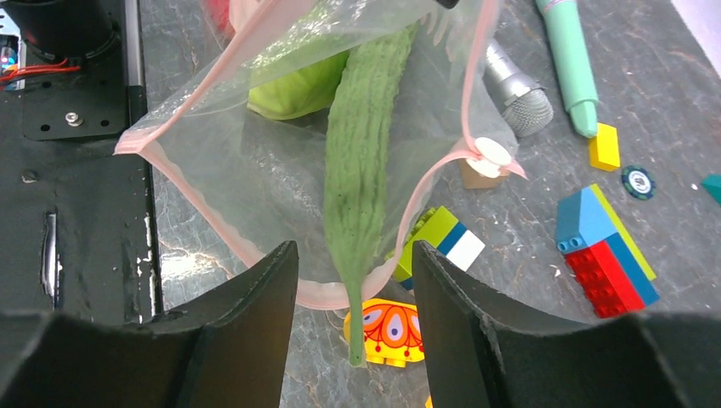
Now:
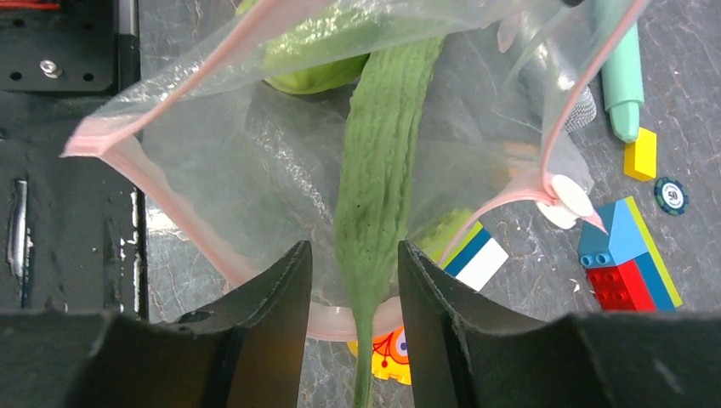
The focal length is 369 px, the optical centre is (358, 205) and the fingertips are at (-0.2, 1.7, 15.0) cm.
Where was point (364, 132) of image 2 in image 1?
[340, 138]
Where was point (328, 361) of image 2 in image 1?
[329, 355]
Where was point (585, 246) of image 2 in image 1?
[560, 234]
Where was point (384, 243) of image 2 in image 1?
[364, 222]
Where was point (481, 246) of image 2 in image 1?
[458, 237]
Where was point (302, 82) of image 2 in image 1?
[286, 108]
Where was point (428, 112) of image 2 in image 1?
[399, 122]
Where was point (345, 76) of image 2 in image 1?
[324, 99]
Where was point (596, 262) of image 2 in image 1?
[571, 246]
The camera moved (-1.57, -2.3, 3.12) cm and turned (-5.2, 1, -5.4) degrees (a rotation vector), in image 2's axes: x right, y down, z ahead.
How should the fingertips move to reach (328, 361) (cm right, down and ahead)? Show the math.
In image 1: (329, 355)
Lens distortion: small
Without the rotation = (329, 355) rotated by (5.2, -1, 5.4) degrees = (311, 314)
Shift in y = 314 - 361 = -47 px
Pixels from centre = 314 - 205 = 109 px
Depth = (focal length × move down - pixels from centre × move ahead) / shift = (369 × (-2.3) - 109 × 3.12) / (-47) = (-848.7 - 340.08) / (-47) = -1188.78 / (-47) = 25.3 cm
Right of the camera = (x - centre x) × depth / focal length = (328 - 358) × 25.3 / 369 = -2.1 cm
Down from the camera = (y - centre y) × depth / focal length = (361 - 205) × 25.3 / 369 = 10.7 cm
From the fingertips = (right, down, depth) - fingertips = (-2.1, 10.7, 25.3) - (-0.2, 1.7, 15.0) = (-1.9, 9.0, 10.3) cm
Between the fingers? no
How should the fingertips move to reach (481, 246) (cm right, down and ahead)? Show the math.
In image 1: (458, 237)
Lens distortion: small
Without the rotation = (458, 237) rotated by (5.2, -1, 5.4) degrees = (449, 212)
Shift in y = 212 - 246 = -34 px
Pixels from centre = 212 - 205 = 7 px
Depth = (focal length × move down - pixels from centre × move ahead) / shift = (369 × (-2.3) - 7 × 3.12) / (-34) = (-848.7 - 21.84) / (-34) = -870.54 / (-34) = 25.6 cm
Right of the camera = (x - centre x) × depth / focal length = (481 - 358) × 25.6 / 369 = 8.5 cm
Down from the camera = (y - centre y) × depth / focal length = (246 - 205) × 25.6 / 369 = 2.8 cm
From the fingertips = (right, down, depth) - fingertips = (8.5, 2.8, 25.6) - (-0.2, 1.7, 15.0) = (8.7, 1.1, 10.6) cm
Between the fingers? no
